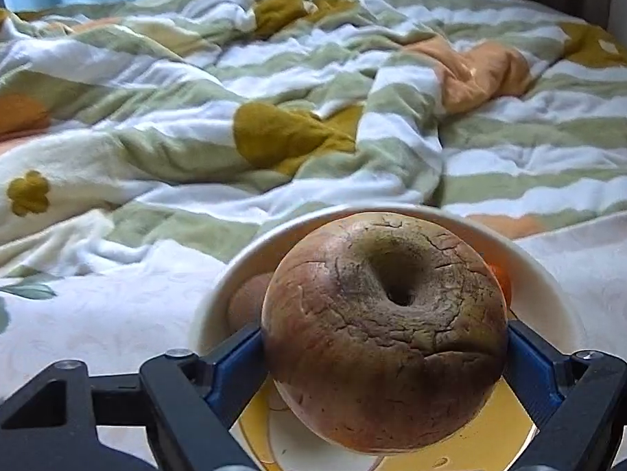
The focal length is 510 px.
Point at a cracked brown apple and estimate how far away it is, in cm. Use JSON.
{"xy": [385, 332], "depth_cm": 10.6}
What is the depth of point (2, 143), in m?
0.613
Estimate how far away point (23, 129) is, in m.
0.644
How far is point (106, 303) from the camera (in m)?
0.277
